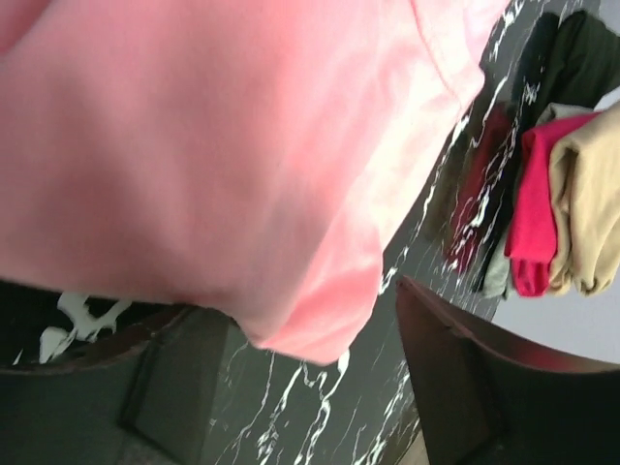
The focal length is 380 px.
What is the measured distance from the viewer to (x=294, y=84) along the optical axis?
5.23 inches

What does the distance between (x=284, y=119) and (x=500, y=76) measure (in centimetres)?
25.4

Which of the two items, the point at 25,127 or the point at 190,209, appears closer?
the point at 25,127

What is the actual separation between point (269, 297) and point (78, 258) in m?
0.067

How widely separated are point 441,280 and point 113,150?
0.304 meters

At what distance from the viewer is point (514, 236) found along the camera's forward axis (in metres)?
0.397

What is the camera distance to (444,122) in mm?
214

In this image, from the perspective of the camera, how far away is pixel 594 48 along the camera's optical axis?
0.395m

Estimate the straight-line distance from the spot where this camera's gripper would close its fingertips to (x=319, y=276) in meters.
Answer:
0.021

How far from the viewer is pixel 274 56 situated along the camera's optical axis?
0.410 ft

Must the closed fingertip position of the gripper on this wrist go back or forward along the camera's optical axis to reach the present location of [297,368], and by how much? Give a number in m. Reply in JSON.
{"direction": "forward", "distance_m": 0.063}

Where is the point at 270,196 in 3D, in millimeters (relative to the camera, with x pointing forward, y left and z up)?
(137, 16, 15)

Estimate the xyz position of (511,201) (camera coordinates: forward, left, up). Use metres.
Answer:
(0.441, -0.232, 0.042)

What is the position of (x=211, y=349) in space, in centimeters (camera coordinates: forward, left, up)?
(11.5, 3.1, -3.4)

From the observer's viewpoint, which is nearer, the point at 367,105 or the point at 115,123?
the point at 115,123

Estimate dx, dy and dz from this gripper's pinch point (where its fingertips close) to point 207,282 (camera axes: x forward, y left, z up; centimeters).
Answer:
(-2.0, 3.4, 0.4)

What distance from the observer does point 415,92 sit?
190 millimetres

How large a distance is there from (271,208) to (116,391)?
8.6 centimetres

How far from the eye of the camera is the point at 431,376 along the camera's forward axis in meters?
0.095

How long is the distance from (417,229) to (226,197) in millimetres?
182

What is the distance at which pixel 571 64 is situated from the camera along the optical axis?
1.281 ft

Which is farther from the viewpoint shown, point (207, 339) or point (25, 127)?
point (207, 339)

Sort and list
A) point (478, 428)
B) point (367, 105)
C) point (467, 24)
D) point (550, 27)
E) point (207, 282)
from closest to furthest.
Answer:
point (478, 428)
point (207, 282)
point (367, 105)
point (467, 24)
point (550, 27)

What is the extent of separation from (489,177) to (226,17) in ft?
1.035

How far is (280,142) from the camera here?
0.441 feet

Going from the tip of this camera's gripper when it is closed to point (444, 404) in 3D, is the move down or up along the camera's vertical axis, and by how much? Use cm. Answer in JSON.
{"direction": "down", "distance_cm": 1.9}

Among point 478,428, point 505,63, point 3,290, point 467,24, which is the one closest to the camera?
point 478,428
